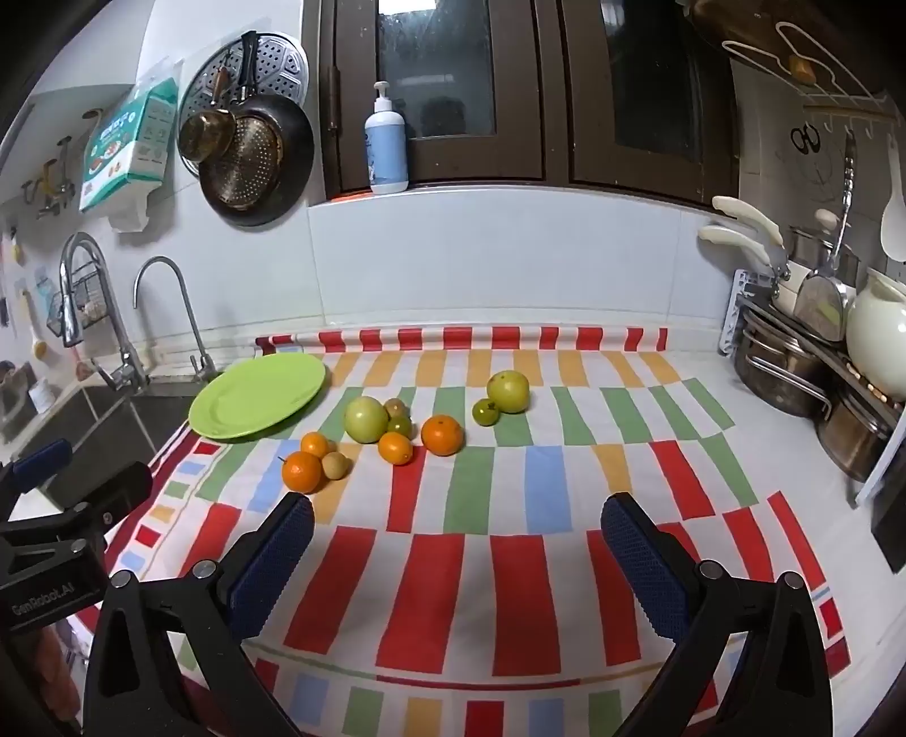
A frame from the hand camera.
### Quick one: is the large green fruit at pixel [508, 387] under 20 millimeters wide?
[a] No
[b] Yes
[a] No

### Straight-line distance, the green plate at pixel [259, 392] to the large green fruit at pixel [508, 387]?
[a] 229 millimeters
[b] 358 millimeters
[b] 358 millimeters

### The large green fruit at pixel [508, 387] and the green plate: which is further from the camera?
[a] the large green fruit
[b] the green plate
[b] the green plate

